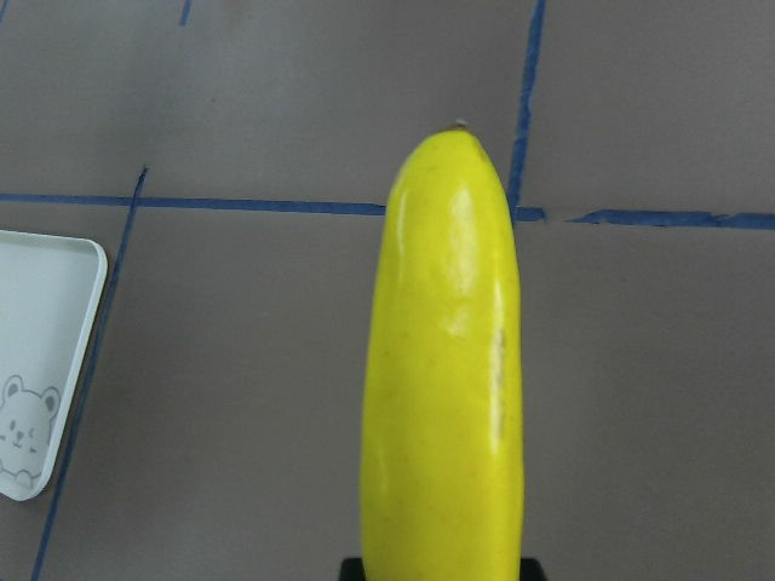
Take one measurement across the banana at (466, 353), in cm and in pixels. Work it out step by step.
Physical size ≈ 3.9 cm
Opposite edges: (368, 353), (520, 353)
Size in pixels = 520 − 368 = 152 px
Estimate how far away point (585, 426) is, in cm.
35.4
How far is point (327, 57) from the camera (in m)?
0.532
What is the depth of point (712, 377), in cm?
32.9
